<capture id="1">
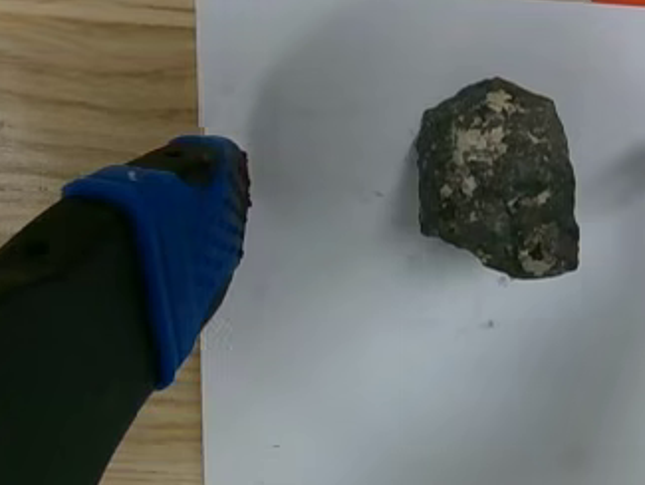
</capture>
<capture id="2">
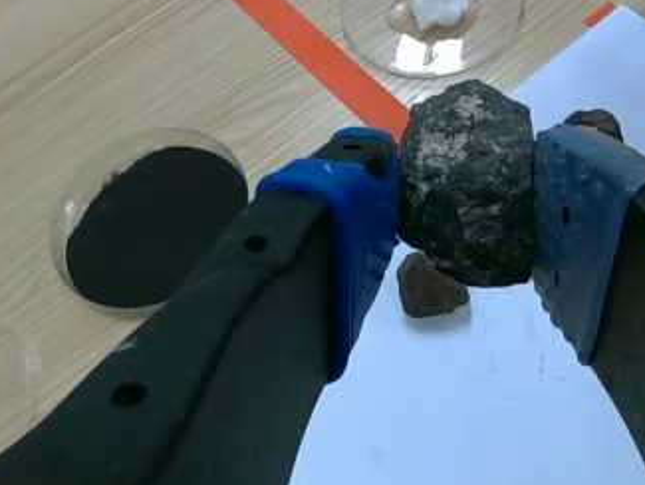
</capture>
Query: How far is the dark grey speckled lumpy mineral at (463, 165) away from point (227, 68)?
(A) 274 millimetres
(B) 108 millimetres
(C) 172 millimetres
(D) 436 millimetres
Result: A
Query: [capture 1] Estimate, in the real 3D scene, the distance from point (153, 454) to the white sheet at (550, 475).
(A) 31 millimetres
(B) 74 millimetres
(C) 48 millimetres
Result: B
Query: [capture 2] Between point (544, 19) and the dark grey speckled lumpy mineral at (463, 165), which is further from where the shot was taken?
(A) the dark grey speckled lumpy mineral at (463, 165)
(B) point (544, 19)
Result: B
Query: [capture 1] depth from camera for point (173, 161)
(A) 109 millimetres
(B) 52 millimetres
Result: A
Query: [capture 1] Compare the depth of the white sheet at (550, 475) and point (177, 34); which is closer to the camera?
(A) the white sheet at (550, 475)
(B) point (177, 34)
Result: B
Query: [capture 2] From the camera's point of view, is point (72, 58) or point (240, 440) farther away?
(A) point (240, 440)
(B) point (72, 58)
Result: B
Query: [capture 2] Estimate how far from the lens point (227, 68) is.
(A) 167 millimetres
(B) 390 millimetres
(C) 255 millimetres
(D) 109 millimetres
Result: B
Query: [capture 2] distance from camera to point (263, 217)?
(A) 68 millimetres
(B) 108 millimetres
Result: B
